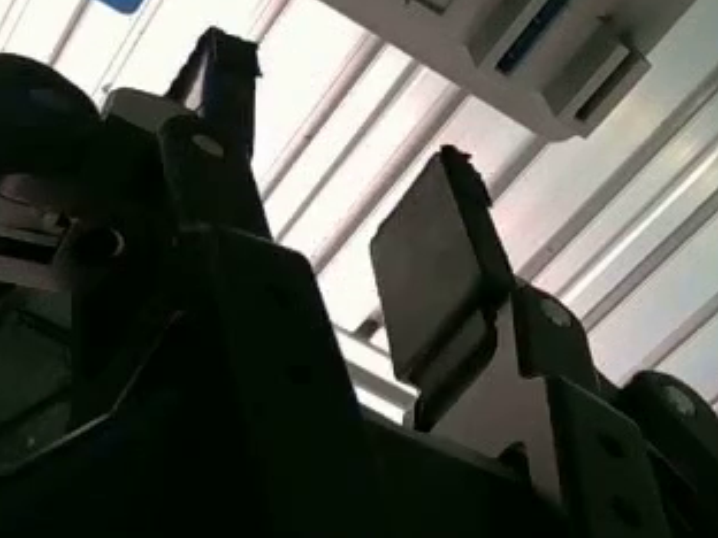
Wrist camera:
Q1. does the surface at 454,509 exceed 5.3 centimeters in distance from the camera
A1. Yep

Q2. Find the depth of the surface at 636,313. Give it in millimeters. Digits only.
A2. 429

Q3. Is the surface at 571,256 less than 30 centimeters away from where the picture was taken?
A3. Nope

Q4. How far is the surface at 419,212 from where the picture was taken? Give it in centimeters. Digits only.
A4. 14.7

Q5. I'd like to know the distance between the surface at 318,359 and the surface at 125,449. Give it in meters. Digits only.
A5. 0.019

